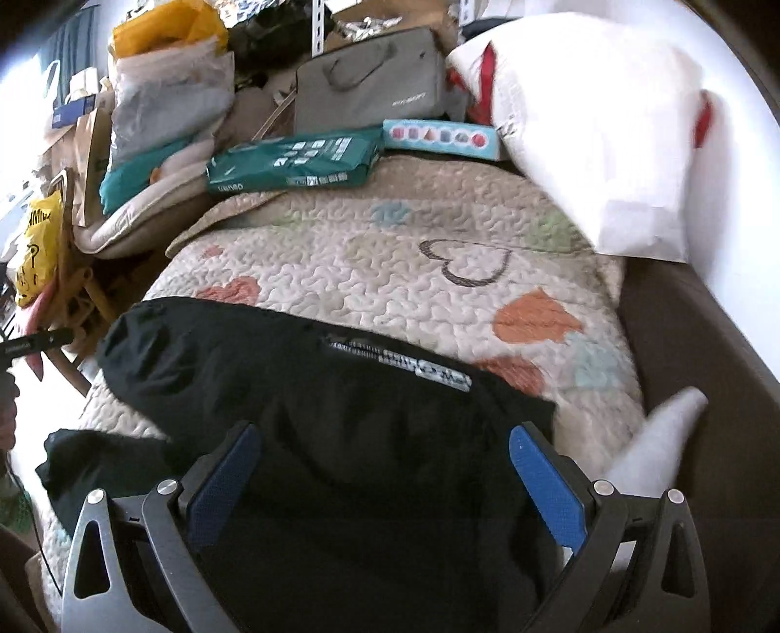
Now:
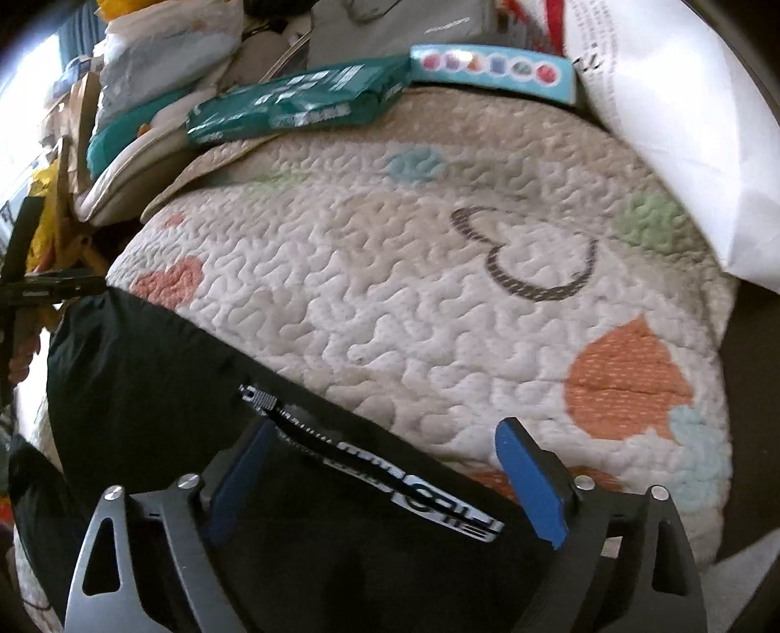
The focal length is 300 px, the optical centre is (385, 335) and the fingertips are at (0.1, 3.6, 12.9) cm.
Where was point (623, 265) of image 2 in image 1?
[528, 262]
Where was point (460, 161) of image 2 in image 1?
[421, 210]
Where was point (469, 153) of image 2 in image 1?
[427, 203]
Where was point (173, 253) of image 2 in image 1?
[225, 275]
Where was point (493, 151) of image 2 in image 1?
[442, 201]
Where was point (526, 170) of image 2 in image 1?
[464, 212]
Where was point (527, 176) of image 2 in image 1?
[465, 216]
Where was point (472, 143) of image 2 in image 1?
[429, 197]
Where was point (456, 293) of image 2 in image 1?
[427, 287]
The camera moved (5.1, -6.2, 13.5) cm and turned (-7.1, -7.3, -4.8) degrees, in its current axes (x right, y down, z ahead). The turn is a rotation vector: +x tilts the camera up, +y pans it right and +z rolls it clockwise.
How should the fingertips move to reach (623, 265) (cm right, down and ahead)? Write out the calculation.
In image 1: (528, 262)
Lens distortion: too large to triangulate
Estimated depth ≈ 17.8 cm
Right of the camera ≈ 19.0 cm
Down from the camera ≈ -5.5 cm
Offset = (right, down, depth) - fingertips = (19.0, -5.5, 17.8) - (0.1, 3.6, 12.9) = (18.9, -9.1, 4.9) cm
Between the fingers? no
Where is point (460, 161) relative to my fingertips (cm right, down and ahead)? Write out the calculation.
In image 1: (421, 210)
Lens distortion: too large to triangulate
Estimated depth ≈ 25.2 cm
Right of the camera ≈ 7.4 cm
Down from the camera ≈ -17.0 cm
Offset = (right, down, depth) - fingertips = (7.4, -17.0, 25.2) - (0.1, 3.6, 12.9) = (7.3, -20.6, 12.3) cm
Between the fingers? no
